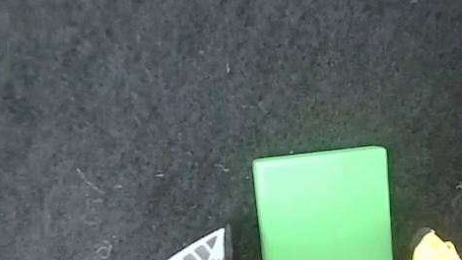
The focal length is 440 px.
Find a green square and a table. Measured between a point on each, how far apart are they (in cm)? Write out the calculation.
Green square: at (320, 212), depth ≈ 12.6 cm
Table: at (97, 94), depth ≈ 12.9 cm
Offset in the image plane ≈ 7.3 cm
Depth offset = 12.9 − 12.6 = 0.3 cm
Total distance = √(offset in the image plane² + depth offset²) = √(7.3² + 0.3²) = 7.3 cm
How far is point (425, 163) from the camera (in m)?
0.138
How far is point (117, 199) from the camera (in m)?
0.132
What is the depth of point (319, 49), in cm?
13.2
